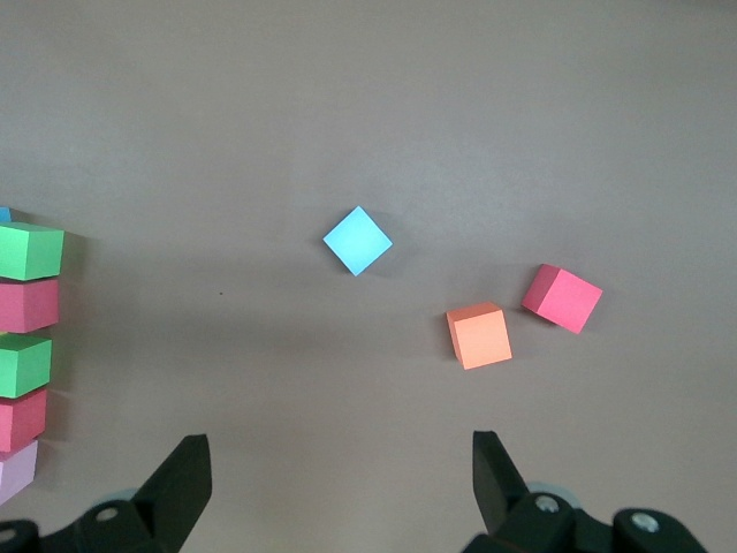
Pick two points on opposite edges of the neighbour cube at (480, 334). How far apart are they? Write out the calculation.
Actual span ≈ 6.5 cm
Endpoints: (453, 341), (506, 329)
Apparent span = √((506 - 453)² + (341 - 329)²) = 54 px
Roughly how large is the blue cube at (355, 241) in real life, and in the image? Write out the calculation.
Actual span ≈ 5.9 cm
Endpoints: (338, 257), (375, 225)
Apparent span = √((375 - 338)² + (257 - 225)²) = 49 px
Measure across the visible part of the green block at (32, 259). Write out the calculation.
Actual span ≈ 6.6 cm
Endpoints: (32, 225), (32, 279)
Apparent span = 279 - 225 = 54 px
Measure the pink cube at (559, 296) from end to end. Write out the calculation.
Actual span ≈ 7.7 cm
Endpoints: (533, 282), (590, 313)
Apparent span = √((590 - 533)² + (313 - 282)²) = 65 px
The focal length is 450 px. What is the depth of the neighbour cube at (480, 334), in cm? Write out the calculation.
Distance = focal length × actual span / apparent span = 450 × 6.5 / 54 = 54.2 cm
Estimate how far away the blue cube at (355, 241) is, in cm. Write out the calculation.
Distance = focal length × actual span / apparent span = 450 × 5.9 / 49 = 54.2 cm
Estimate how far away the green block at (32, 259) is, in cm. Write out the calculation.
Distance = focal length × actual span / apparent span = 450 × 6.6 / 54 = 55.0 cm
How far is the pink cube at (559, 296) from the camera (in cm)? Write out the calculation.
Distance = focal length × actual span / apparent span = 450 × 7.7 / 65 = 53.3 cm
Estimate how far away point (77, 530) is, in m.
0.099
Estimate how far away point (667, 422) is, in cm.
61.8
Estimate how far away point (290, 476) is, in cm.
62.3
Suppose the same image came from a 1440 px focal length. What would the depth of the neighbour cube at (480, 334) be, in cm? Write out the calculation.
Distance = focal length × actual span / apparent span = 1440 × 6.5 / 54 = 173.3 cm
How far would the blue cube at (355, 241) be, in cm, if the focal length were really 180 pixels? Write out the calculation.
Distance = focal length × actual span / apparent span = 180 × 5.9 / 49 = 21.7 cm
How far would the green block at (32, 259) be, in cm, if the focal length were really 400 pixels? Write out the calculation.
Distance = focal length × actual span / apparent span = 400 × 6.6 / 54 = 48.9 cm
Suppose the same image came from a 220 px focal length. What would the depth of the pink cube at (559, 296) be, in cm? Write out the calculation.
Distance = focal length × actual span / apparent span = 220 × 7.7 / 65 = 26.1 cm
